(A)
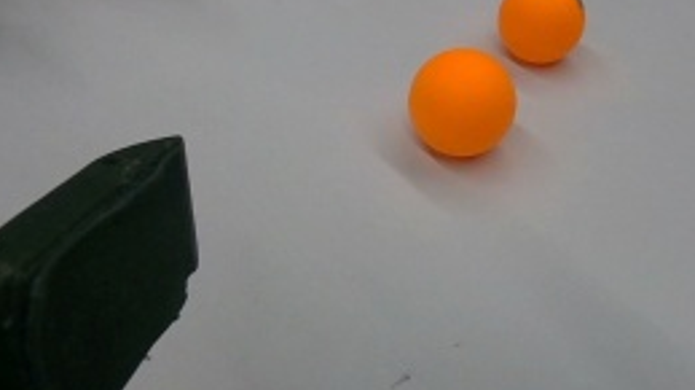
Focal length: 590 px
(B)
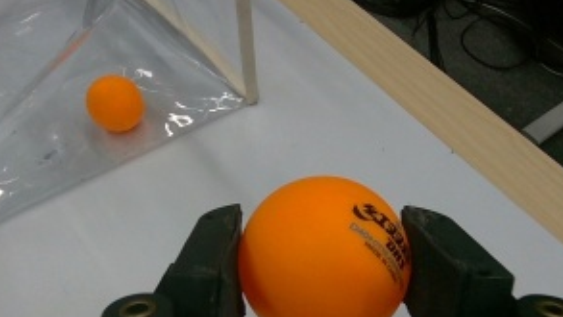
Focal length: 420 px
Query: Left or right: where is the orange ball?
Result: left
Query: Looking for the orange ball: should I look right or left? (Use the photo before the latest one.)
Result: right
